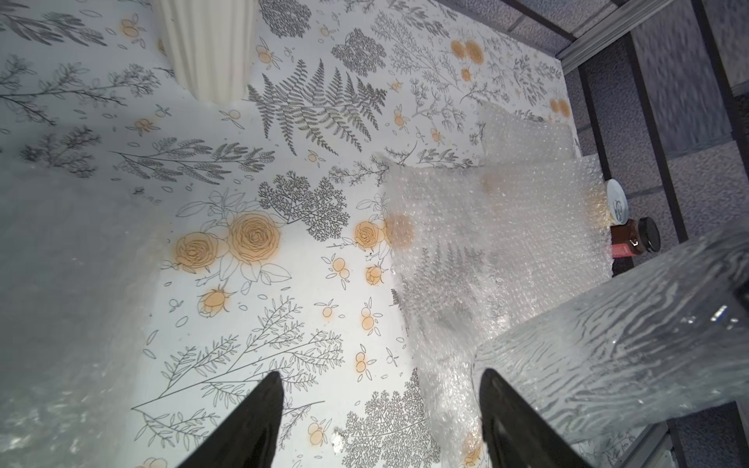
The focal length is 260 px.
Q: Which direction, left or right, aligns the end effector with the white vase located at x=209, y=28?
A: left
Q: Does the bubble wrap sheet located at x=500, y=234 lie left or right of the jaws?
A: right
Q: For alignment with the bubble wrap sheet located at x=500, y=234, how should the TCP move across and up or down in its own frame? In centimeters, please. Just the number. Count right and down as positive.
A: [17, 8]
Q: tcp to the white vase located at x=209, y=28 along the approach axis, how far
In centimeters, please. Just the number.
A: 13
